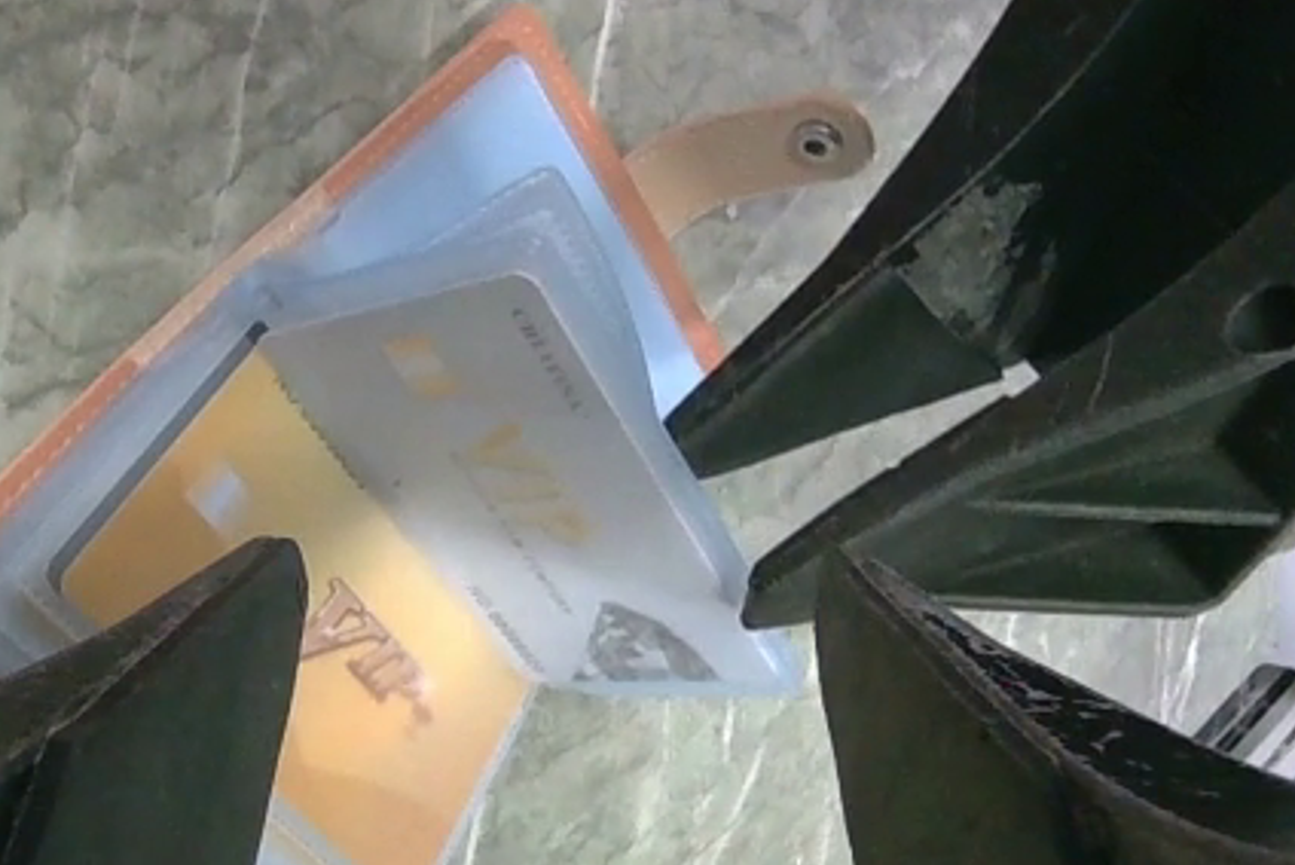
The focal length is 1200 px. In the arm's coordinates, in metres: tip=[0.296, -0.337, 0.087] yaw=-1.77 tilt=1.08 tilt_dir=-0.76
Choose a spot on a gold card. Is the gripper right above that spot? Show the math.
Gold card: at (410, 701)
Going straight down, the gripper lands at: (320, 537)
Gap right in the image ~ 0.017 m
Gap up in the image ~ -0.029 m
Image right, in the arm's axes = (cos(yaw), sin(yaw)) = (cos(-1.77), sin(-1.77)) = (-0.198, -0.980)
Image up, in the arm's axes = (-sin(yaw), cos(yaw)) = (0.980, -0.198)
Move = gap right * image right + gap up * image up = 0.017 * (-0.198, -0.980) + (-0.029) * (0.980, -0.198) = (-0.032, -0.011) m
Target = tip + move = (0.296, -0.337) + (-0.032, -0.011) = (0.264, -0.348) m
Length of the move = sqrt((-0.032)**2 + (-0.011)**2) = 0.034 m
Lined up (within 0.02 m)? 0.034 >= 0.02, so no
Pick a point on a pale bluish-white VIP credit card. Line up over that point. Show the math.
Pale bluish-white VIP credit card: at (548, 493)
Going straight down, the gripper lands at: (320, 537)
Gap right in the image ~ 0.019 m
Gap up in the image ~ 0.008 m
Image right, in the arm's axes = (cos(yaw), sin(yaw)) = (cos(-1.77), sin(-1.77)) = (-0.198, -0.980)
Image up, in the arm's axes = (-sin(yaw), cos(yaw)) = (0.980, -0.198)
Move = gap right * image right + gap up * image up = 0.019 * (-0.198, -0.980) + 0.008 * (0.980, -0.198) = (0.004, -0.020) m
Target = tip + move = (0.296, -0.337) + (0.004, -0.020) = (0.300, -0.357) m
Length of the move = sqrt(0.004**2 + (-0.020)**2) = 0.02040 m
Lined up to begin with (within 0.02 m)? 0.02040 >= 0.02, so no
